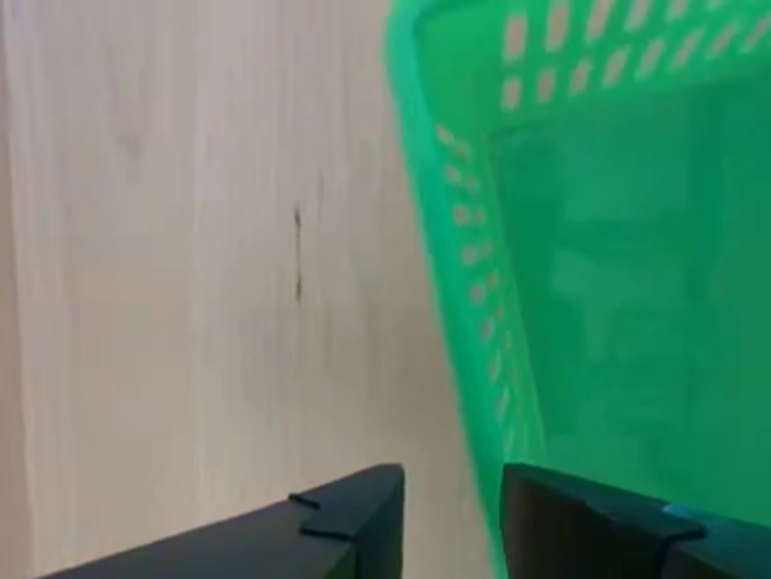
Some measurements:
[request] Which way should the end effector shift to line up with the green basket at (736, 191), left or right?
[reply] right
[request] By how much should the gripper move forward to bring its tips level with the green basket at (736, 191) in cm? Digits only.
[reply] 6.7
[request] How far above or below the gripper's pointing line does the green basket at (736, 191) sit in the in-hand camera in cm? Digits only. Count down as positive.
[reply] -4.4
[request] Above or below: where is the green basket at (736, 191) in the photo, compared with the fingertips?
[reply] above
